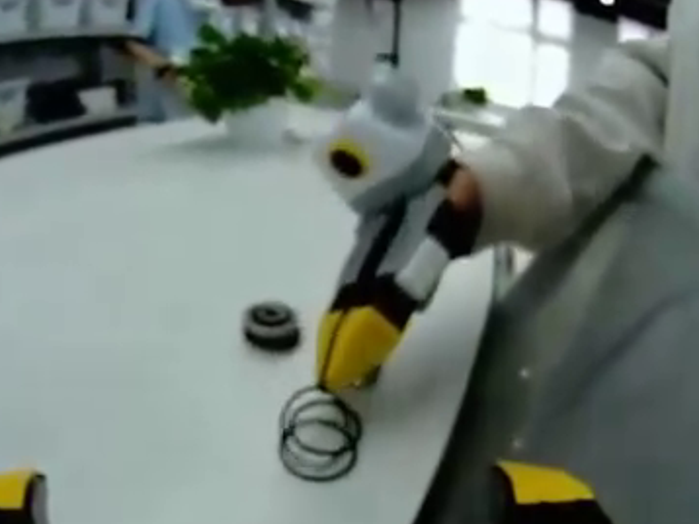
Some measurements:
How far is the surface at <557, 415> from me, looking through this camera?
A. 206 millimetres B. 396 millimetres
A

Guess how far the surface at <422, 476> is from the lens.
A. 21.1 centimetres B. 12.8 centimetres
A

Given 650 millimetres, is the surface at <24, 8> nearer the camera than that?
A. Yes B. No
B

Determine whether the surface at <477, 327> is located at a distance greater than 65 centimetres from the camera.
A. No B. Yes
A

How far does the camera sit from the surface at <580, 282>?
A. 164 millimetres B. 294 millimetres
B

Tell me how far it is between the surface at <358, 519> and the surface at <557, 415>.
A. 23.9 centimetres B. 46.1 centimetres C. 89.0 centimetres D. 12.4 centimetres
D

